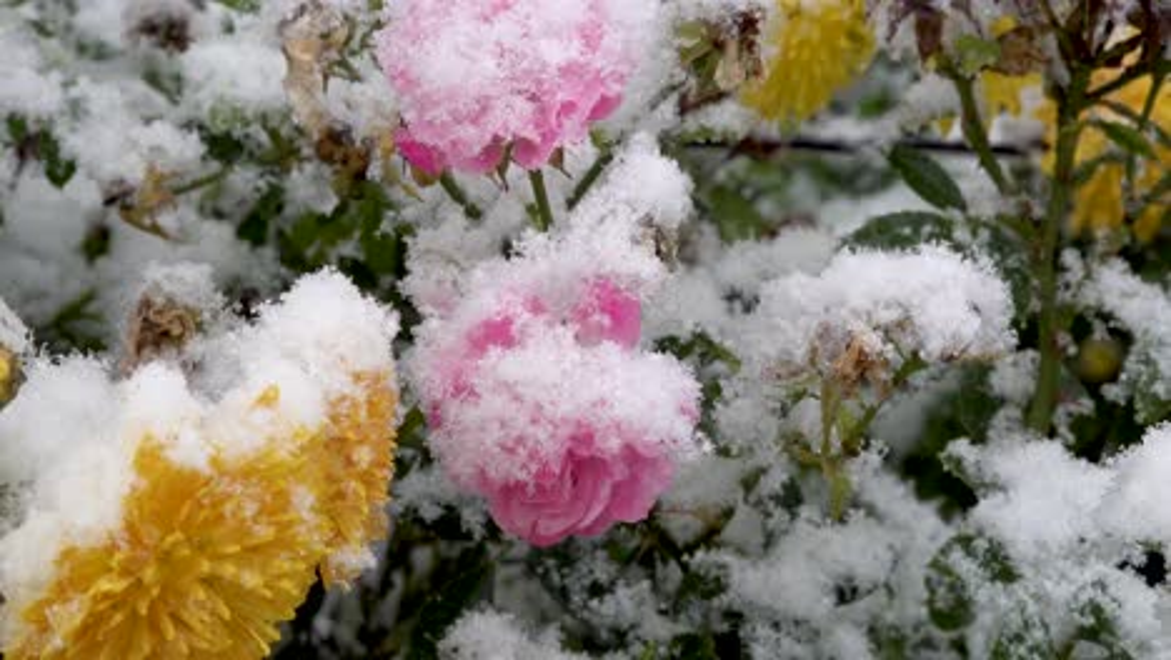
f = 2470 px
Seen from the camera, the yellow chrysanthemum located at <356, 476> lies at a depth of 20.6 in.
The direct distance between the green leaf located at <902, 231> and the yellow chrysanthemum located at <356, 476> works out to 8.6 in.
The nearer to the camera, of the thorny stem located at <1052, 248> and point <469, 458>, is point <469, 458>.
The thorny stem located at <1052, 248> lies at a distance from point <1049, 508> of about 3.9 in.
